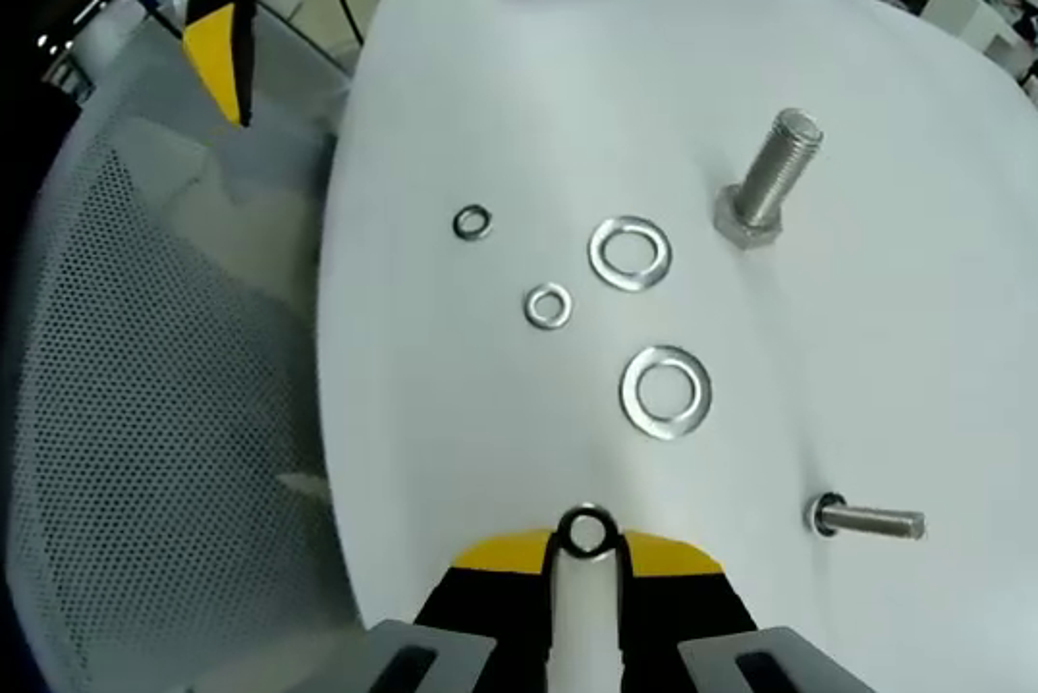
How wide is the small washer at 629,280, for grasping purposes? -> around 35 mm
